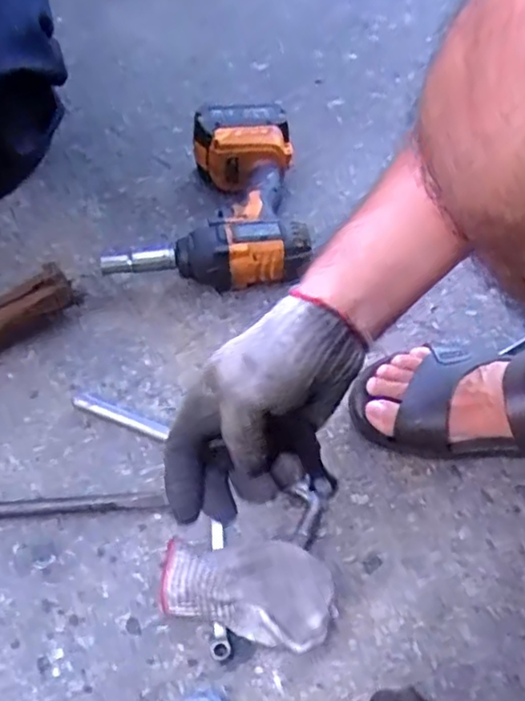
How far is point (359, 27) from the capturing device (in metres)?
1.145

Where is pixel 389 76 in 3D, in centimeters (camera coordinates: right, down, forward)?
(19.8, -42.7, 103.0)

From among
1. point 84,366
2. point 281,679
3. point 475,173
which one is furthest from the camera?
point 84,366

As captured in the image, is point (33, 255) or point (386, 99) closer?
point (33, 255)

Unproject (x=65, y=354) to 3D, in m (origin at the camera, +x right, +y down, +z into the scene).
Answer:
(-0.191, 0.004, 0.623)

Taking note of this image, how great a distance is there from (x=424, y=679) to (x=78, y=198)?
646 millimetres

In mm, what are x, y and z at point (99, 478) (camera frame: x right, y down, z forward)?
(-136, 107, 532)

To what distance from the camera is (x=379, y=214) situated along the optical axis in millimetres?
391

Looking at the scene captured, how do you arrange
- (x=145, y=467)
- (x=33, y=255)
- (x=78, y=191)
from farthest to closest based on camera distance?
1. (x=78, y=191)
2. (x=33, y=255)
3. (x=145, y=467)

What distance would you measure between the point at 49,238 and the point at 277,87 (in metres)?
0.452

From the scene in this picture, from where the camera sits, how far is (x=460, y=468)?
1.799 ft

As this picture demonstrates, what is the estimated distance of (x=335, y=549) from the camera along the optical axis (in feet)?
1.627

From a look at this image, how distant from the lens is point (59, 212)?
0.787m

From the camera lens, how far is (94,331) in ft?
2.113

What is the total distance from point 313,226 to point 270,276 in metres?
0.120

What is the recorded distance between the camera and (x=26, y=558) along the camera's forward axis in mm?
485

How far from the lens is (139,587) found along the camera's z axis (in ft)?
1.549

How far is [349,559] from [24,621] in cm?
24.5

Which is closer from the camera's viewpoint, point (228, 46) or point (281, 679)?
point (281, 679)

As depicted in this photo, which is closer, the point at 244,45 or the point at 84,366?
the point at 84,366

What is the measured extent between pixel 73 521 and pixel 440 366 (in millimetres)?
334

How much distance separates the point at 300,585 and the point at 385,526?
0.341ft

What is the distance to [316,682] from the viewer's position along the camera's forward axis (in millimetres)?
431
